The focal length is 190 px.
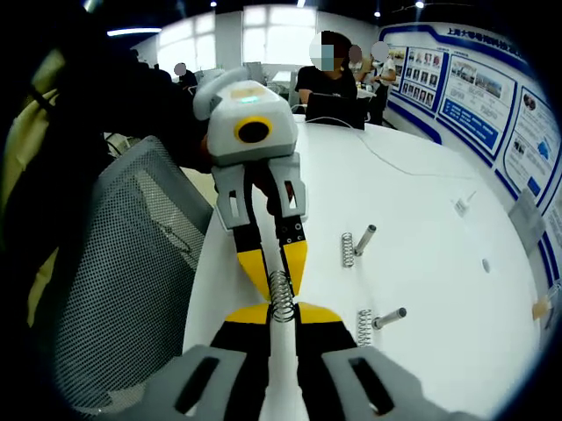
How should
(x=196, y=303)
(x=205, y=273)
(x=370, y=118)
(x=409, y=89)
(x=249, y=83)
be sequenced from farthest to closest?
1. (x=409, y=89)
2. (x=370, y=118)
3. (x=205, y=273)
4. (x=196, y=303)
5. (x=249, y=83)

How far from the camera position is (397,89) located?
242.7cm

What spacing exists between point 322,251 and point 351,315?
100mm

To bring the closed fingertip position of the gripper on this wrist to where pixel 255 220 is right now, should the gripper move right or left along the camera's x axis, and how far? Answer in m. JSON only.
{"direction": "left", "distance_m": 0.030}

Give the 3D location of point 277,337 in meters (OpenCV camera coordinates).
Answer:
(-0.008, 0.136, 0.177)

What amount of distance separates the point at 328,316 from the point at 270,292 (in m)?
0.069

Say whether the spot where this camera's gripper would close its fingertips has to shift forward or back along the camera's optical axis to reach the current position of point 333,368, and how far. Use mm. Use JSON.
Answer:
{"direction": "back", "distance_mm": 80}

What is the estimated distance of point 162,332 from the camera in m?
0.164

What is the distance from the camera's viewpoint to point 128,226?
6.43 inches

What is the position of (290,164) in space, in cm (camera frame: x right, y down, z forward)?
(0.6, -4.9, 16.8)

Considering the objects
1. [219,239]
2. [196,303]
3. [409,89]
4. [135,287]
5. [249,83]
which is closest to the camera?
[249,83]

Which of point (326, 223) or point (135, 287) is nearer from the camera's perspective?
point (135, 287)

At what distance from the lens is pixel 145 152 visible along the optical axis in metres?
0.186

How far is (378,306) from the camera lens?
199 mm

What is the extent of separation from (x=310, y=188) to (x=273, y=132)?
225mm

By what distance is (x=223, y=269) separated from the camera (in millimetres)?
232

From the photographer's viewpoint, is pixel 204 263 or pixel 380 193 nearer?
pixel 204 263

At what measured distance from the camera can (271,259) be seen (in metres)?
0.246

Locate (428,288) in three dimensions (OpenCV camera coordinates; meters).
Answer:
(0.226, 0.113, 0.209)

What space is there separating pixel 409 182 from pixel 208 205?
1.528 ft

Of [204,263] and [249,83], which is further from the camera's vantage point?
[204,263]

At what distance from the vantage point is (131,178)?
17.0 centimetres

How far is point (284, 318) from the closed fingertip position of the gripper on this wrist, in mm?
15

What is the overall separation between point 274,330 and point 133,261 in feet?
0.605

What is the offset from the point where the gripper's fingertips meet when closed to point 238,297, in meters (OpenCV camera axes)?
(-0.060, 0.038, 0.082)

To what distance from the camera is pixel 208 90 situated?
0.357ft

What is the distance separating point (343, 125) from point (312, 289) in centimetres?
60.6
